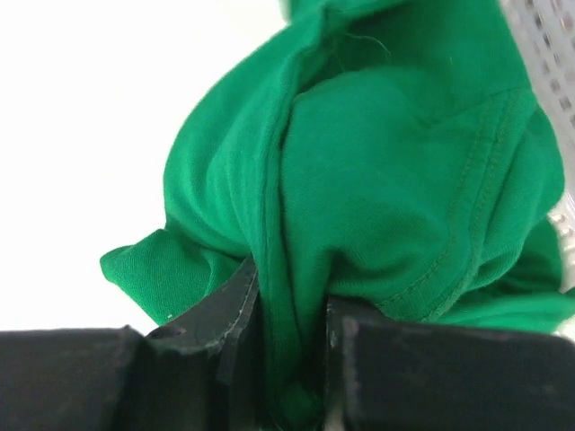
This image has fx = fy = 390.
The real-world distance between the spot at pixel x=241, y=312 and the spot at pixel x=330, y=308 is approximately 0.8 inches.
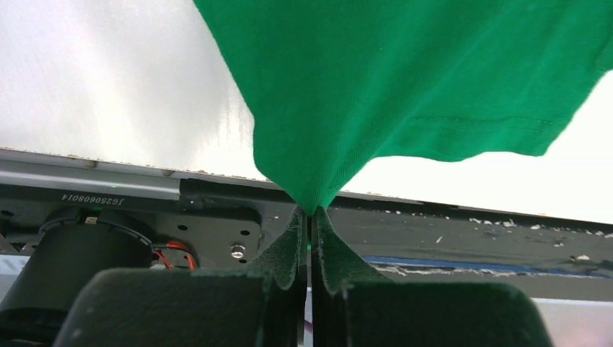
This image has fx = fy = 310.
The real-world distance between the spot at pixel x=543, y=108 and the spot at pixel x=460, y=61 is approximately 2.2 inches.
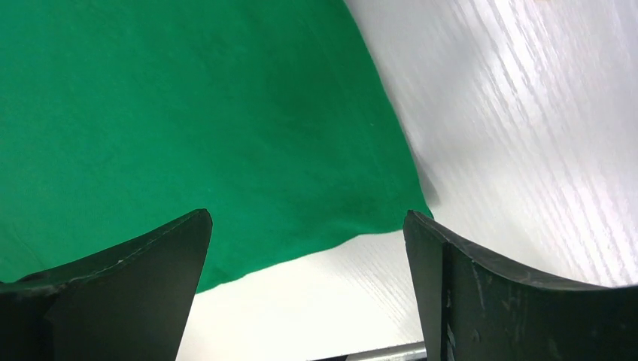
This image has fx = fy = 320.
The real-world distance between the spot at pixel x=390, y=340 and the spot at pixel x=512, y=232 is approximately 5.2 inches.
